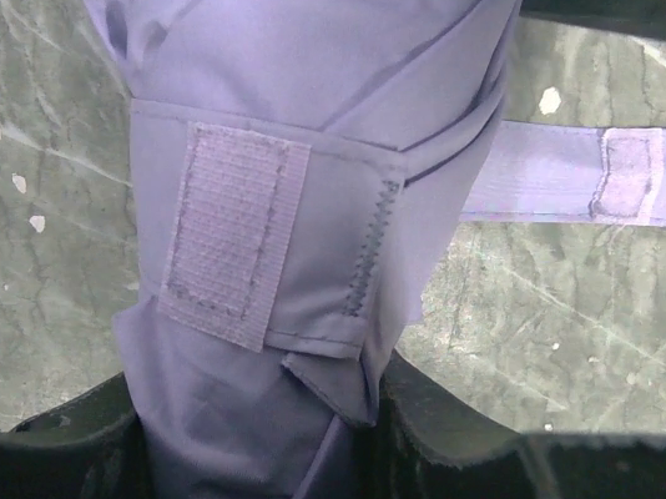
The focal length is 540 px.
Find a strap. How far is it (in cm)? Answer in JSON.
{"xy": [580, 174], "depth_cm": 16.1}
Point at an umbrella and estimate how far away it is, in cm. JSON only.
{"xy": [281, 211], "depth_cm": 7.5}
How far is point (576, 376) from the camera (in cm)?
17.6
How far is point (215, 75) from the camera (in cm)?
7.5
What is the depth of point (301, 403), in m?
0.081
